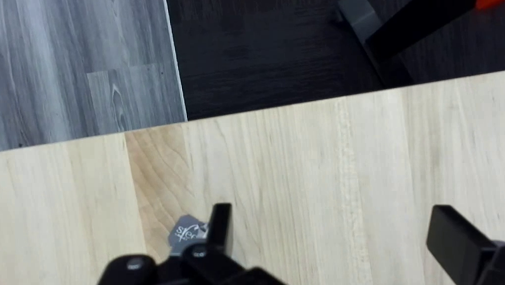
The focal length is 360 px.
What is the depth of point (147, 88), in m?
1.10
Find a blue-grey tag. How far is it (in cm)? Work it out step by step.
Position in the image: (187, 235)
Edge pixels: (169, 242), (204, 222)
Size in pixels = √((204 - 169)² + (242 - 222)²) = 40 px
Actual size ≈ 3.1 cm
Distance = focal length · actual size / size in pixels = 360 · 3.1 / 40 = 27.9 cm
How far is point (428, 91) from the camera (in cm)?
28.0
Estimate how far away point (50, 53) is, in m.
1.08
